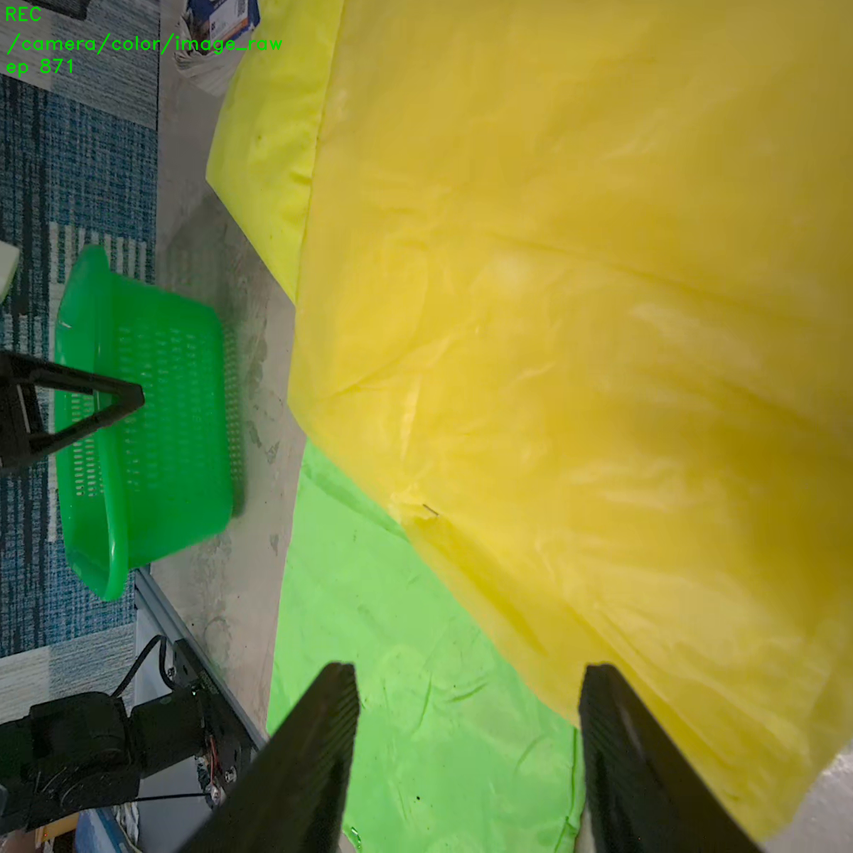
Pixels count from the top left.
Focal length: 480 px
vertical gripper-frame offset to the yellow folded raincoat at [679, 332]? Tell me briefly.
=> Moving 2.0 inches up aligns it.
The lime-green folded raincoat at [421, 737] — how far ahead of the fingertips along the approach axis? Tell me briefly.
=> Close to 3.4 inches.
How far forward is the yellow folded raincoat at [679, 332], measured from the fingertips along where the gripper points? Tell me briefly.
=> It's 2.4 inches.
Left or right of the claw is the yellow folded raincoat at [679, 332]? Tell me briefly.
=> Hmm, right.
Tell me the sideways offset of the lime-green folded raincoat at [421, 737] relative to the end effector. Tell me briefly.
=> About 1.0 inches to the left, I think.
